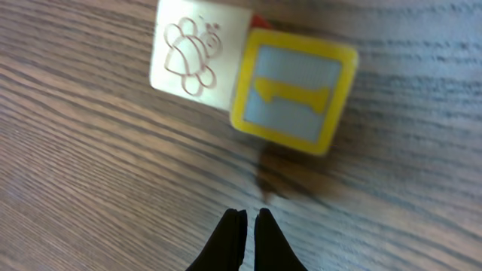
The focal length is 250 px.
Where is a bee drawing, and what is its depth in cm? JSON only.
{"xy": [191, 56], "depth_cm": 7.5}
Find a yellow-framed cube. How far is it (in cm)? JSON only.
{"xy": [293, 92], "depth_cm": 6.7}
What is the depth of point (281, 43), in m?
0.066
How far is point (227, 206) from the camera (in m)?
0.119
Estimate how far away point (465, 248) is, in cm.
9.0
